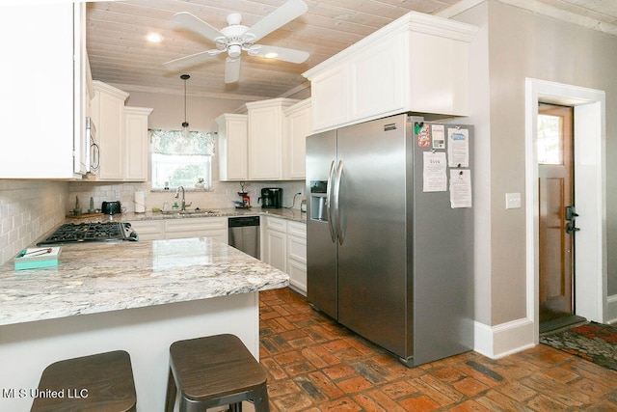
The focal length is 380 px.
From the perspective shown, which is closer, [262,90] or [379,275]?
[379,275]

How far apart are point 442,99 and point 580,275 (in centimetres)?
204

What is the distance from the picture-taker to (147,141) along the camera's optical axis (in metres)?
4.72

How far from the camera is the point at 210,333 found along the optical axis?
5.25 ft

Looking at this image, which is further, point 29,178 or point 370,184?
point 370,184

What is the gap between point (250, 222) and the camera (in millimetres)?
4875

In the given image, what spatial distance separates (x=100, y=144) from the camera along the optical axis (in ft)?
13.7

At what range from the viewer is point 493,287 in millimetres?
2627

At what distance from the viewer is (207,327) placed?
159 centimetres

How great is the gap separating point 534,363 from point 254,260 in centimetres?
207

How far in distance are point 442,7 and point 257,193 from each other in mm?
3654

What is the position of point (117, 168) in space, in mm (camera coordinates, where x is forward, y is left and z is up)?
(4379, 2200, 432)

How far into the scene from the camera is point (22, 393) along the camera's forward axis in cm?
130

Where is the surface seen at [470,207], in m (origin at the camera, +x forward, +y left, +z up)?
(2.69, -1.15, -0.01)

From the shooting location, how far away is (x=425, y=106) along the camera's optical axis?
8.34 ft

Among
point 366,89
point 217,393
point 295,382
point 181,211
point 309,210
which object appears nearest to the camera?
point 217,393

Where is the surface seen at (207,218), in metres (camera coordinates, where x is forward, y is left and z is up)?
(4.63, 1.23, -0.15)

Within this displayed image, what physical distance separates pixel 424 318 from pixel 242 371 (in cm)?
160

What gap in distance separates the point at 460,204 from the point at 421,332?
0.90 metres

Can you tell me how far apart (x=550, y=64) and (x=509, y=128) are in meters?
0.69

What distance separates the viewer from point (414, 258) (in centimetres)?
244

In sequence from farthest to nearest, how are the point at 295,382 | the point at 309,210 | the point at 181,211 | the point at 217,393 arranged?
1. the point at 181,211
2. the point at 309,210
3. the point at 295,382
4. the point at 217,393

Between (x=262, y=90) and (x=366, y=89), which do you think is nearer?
(x=366, y=89)
